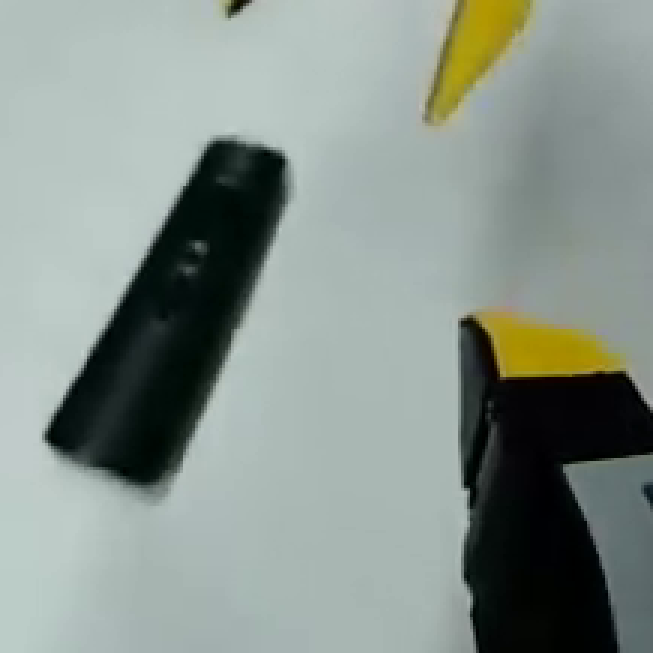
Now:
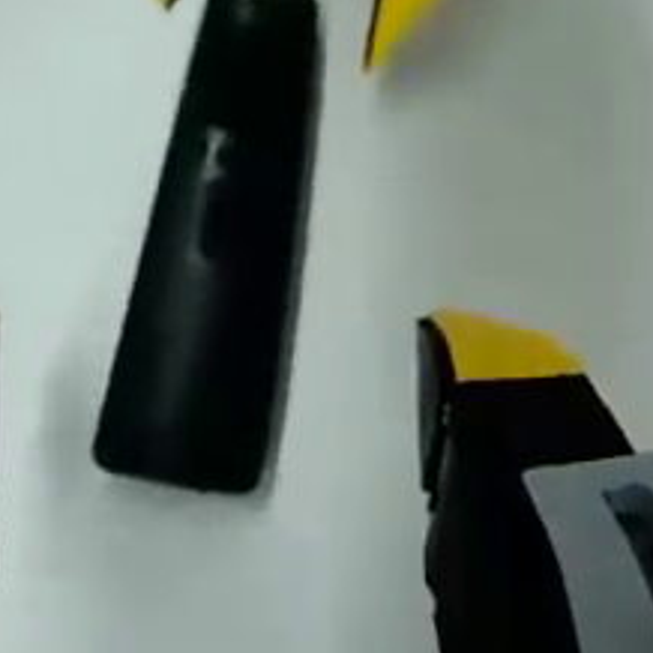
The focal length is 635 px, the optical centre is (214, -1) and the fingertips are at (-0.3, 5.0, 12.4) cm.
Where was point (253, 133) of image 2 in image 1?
[220, 243]
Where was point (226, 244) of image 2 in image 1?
[180, 316]
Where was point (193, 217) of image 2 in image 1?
[159, 295]
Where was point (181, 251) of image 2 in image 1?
[146, 316]
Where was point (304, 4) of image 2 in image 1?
[276, 162]
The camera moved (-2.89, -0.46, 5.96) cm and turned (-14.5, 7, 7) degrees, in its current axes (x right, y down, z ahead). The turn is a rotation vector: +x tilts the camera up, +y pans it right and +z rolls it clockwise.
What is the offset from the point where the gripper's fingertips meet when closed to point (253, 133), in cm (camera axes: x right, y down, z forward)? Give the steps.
Same point in image 1: (220, 243)
Lens distortion: small
Without the rotation = (220, 243) rotated by (14.5, -7, -7) degrees = (163, 75)
Shift in x = 163 − 253 = -90 px
Pixels from centre = 163 − 214 = -51 px
Depth = (focal length × move right − pixels from centre × move ahead) ÷ shift = (635 × (-2.89) − (-51) × 5.96) ÷ (-90) = (-1835.15 − (-303.96)) ÷ (-90) = -1531.19 ÷ (-90) = 17.0 cm
Right of the camera = (x − centre x) × depth ÷ focal length = (253 − 214) × 17.0 ÷ 635 = 1.0 cm
Down from the camera = (y − centre y) × depth ÷ focal length = (133 − (-1)) × 17.0 ÷ 635 = 3.6 cm
Offset = (right, down, depth) − fingertips = (1.0, 3.6, 17.0) − (-0.3, 5.0, 12.4) = (1.3, -1.4, 4.6) cm
Would the fingertips close on that exact spot? no
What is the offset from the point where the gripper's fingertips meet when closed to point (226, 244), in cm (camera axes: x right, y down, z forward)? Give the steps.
Same point in image 1: (180, 316)
Lens distortion: too large to triangulate
Estimated depth ≈ 14.7 cm
Right of the camera ≈ 0.3 cm
Down from the camera ≈ 6.0 cm
Offset = (right, down, depth) − fingertips = (0.3, 6.0, 14.7) − (-0.3, 5.0, 12.4) = (0.6, 1.0, 2.3) cm
Would the fingertips close on that exact spot? no
